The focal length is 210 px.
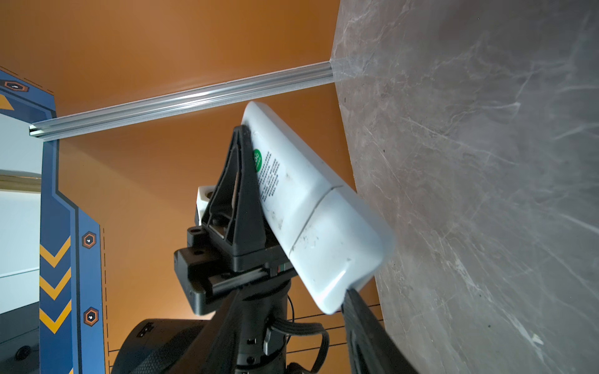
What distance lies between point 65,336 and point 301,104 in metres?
0.907

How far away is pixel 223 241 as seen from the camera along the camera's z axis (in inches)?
5.64

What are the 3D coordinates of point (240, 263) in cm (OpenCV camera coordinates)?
(-3.2, 4.8, 12.9)

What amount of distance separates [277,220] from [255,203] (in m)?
0.020

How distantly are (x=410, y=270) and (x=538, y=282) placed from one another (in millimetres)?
200

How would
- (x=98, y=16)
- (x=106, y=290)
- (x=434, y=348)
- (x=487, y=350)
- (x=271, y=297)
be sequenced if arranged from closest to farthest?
1. (x=271, y=297)
2. (x=487, y=350)
3. (x=434, y=348)
4. (x=98, y=16)
5. (x=106, y=290)

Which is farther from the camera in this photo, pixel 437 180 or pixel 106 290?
pixel 106 290

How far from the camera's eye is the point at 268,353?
143mm

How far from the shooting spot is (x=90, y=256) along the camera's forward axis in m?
0.611

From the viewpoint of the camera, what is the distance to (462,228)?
20.1 cm

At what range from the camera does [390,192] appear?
1.152 feet

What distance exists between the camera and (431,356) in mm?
303

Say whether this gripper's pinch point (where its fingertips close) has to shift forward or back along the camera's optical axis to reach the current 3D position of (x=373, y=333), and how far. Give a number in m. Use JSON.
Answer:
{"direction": "back", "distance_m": 0.027}

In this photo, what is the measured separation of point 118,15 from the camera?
0.395m

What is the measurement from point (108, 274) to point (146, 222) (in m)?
0.169

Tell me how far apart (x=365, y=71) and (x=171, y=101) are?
0.559 m

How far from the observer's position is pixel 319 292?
0.101 meters

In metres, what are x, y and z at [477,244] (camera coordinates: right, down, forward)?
(0.165, 0.053, 0.186)

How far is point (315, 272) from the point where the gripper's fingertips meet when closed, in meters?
0.018

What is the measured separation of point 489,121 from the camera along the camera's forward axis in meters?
0.155

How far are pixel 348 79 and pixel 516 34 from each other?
14.33 inches

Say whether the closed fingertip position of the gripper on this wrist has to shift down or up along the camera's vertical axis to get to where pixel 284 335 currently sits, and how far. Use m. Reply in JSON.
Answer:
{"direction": "down", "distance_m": 0.054}

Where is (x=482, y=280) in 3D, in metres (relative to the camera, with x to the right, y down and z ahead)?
(0.170, 0.083, 0.187)

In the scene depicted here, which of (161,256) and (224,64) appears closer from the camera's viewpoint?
(224,64)

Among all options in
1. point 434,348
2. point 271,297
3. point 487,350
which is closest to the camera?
point 271,297

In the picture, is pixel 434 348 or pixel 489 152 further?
pixel 434 348

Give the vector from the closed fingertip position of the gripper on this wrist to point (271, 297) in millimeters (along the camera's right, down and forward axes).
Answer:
(-13, 23, 47)
